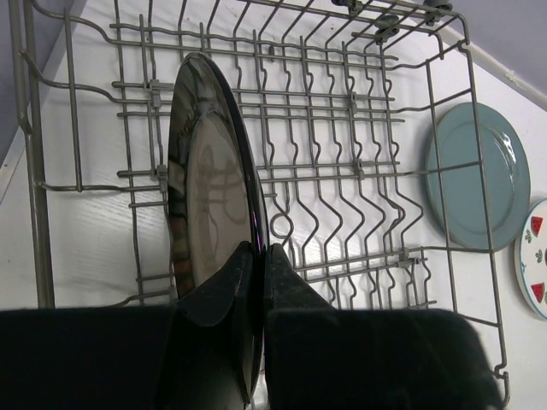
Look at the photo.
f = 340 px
Query: Need depth of the rack at pixel (360, 128) from the camera. Roughly is fine.
Result: 0.42 m or so.
Query: Measure the straight-line distance from the surface at (288, 122) to the rack at pixel (360, 128). Roughly is fine.
Result: Approximately 0.10 m.
Query: Please report how much more distance separates the camera from the surface at (423, 52) than from the surface at (288, 122). Roughly is fine.
Result: by 0.09 m
Query: what is distance between the surface at (63, 193) and the surface at (367, 115)
Roughly is fine.
Result: 0.35 m
Query: How far back from the lens is the surface at (479, 22)? Roughly is fine.
Result: It's 0.50 m away.
